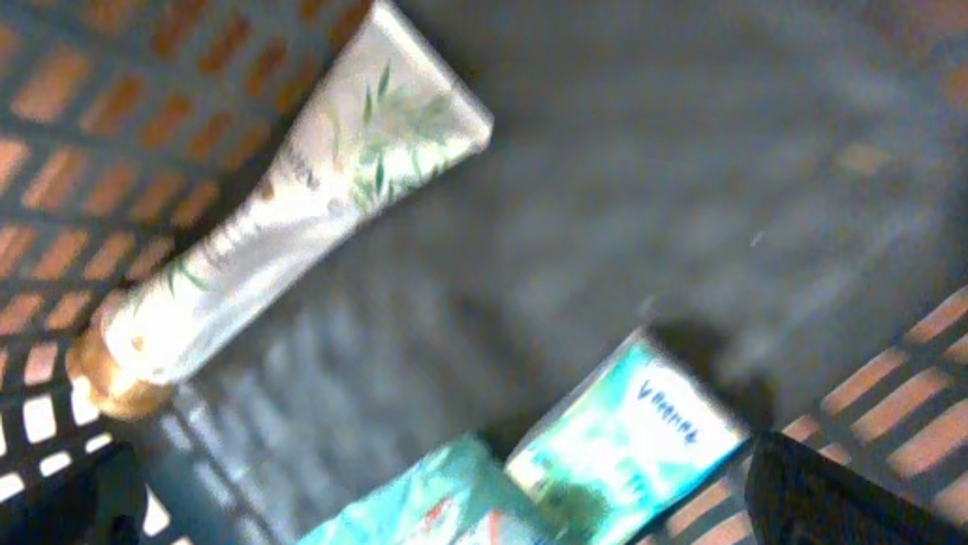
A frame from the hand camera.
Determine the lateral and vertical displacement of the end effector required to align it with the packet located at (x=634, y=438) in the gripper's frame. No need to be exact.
Aligning the claw with the packet located at (x=634, y=438) in gripper coordinates takes 7 centimetres to the right and 9 centimetres down.
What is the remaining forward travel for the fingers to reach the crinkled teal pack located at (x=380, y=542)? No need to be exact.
Along the tool axis, the crinkled teal pack located at (x=380, y=542) sits beyond the tool tip by 10 centimetres.
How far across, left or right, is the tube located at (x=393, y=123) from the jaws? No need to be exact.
In the left-right direction, the tube located at (x=393, y=123) is displaced from the claw by 2 centimetres to the left.
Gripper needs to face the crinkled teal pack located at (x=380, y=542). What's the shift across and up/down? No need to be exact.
Along its own axes, the gripper should go toward the crinkled teal pack located at (x=380, y=542) by 3 centimetres to the left and 14 centimetres down.
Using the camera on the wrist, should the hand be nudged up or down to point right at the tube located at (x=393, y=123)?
To line up on the tube located at (x=393, y=123), the camera view shows the gripper should go up.
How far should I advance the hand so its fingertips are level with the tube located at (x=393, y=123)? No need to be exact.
The approach-axis offset between the TCP and the tube located at (x=393, y=123) is 17 centimetres.
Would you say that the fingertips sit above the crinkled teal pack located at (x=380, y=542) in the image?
Yes.
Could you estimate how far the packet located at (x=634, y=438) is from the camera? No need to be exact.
From where the picture was taken, the packet located at (x=634, y=438) is about 23 centimetres away.
